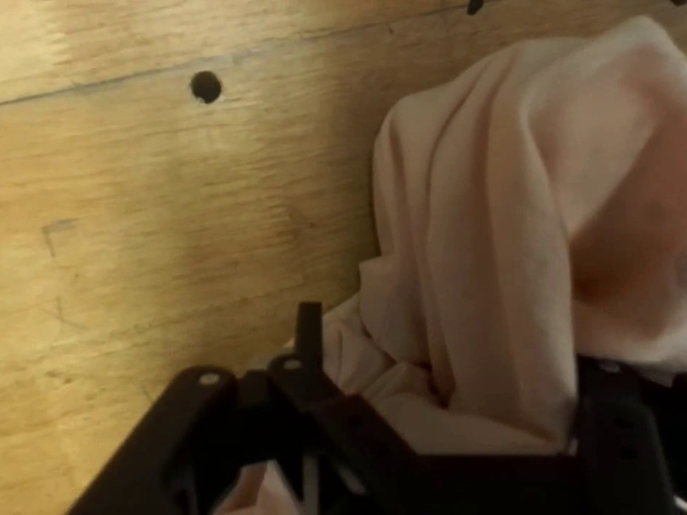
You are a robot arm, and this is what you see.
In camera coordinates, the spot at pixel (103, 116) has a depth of 162 millimetres.
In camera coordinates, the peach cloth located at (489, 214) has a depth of 123 millimetres.
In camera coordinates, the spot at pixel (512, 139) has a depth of 115 millimetres.
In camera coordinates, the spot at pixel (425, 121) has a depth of 143 millimetres.
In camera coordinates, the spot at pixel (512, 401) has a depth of 121 millimetres.
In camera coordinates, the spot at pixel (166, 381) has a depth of 178 millimetres.
